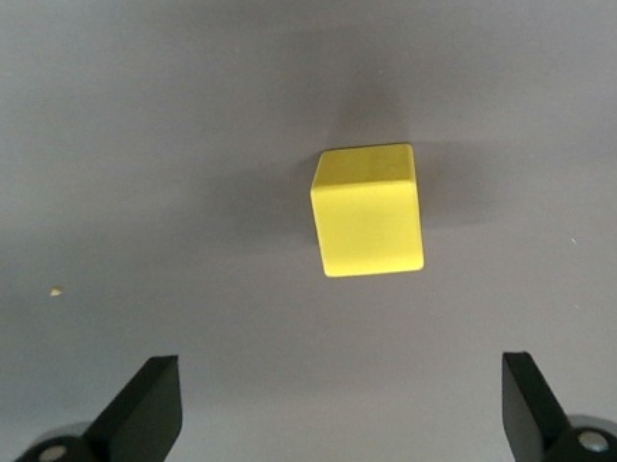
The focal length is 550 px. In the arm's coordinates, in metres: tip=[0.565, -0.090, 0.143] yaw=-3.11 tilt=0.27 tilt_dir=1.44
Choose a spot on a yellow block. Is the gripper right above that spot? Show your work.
Yellow block: at (363, 187)
Where the gripper would land: (361, 206)
Error right in the picture ~ 0.001 m
Error up in the picture ~ 0.010 m
Picture right, in the arm's axes = (cos(yaw), sin(yaw)) = (cos(-3.11), sin(-3.11)) = (-1.000, -0.032)
Picture up, in the arm's axes = (-sin(yaw), cos(yaw)) = (0.032, -1.000)
Move = error right * picture right + error up * picture up = 0.001 * (-1.000, -0.032) + 0.010 * (0.032, -1.000) = (-0.001, -0.010) m
Target = tip + move = (0.565, -0.090) + (-0.001, -0.010) = (0.564, -0.100) m
Distance to move = sqrt((-0.001)**2 + (-0.010)**2) = 0.010 m
Lined up (within 0.02 m)? 0.010 < 0.02, so yes
